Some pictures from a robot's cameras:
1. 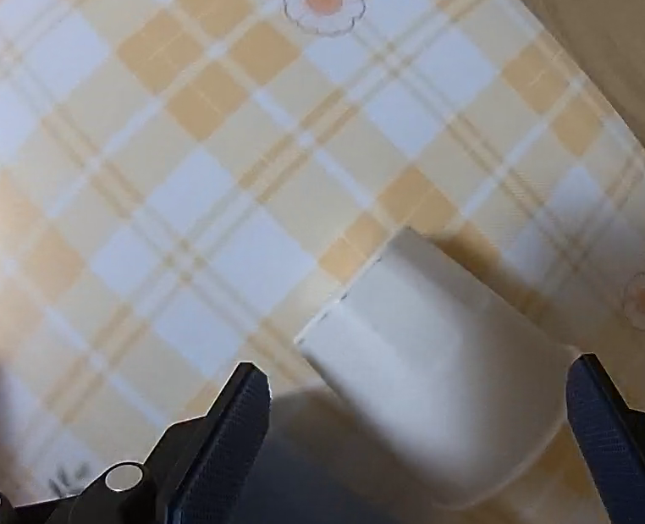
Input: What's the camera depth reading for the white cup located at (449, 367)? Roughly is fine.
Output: 12 centimeters
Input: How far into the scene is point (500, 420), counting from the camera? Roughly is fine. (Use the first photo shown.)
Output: 12 centimeters
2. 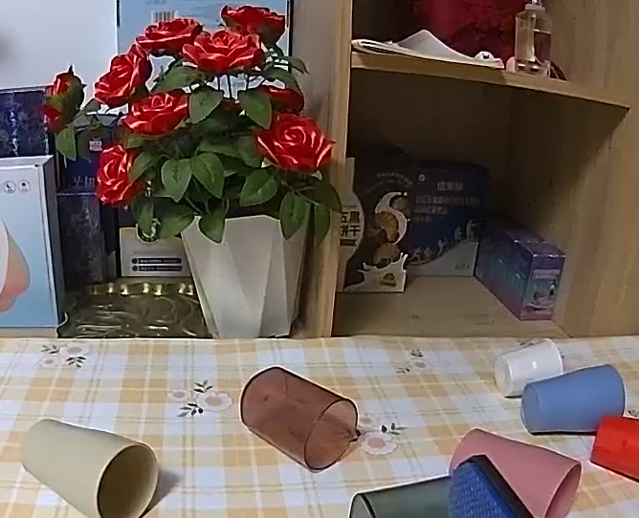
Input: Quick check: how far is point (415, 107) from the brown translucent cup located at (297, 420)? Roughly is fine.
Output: 70 centimeters
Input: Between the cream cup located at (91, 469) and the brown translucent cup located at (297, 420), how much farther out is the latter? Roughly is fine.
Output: 10 centimeters
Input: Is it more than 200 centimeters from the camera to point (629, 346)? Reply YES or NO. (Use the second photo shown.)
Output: NO
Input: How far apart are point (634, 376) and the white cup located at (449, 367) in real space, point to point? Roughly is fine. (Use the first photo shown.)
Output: 13 centimeters
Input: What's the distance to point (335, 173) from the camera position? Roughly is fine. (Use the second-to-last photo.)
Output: 18 centimeters
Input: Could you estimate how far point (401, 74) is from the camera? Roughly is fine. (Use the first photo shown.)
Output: 18 centimeters
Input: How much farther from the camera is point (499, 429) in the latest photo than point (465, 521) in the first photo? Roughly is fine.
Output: 41 centimeters
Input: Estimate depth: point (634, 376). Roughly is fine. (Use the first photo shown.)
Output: 20 centimeters
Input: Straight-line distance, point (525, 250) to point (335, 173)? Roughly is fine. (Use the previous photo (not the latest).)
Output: 8 centimeters
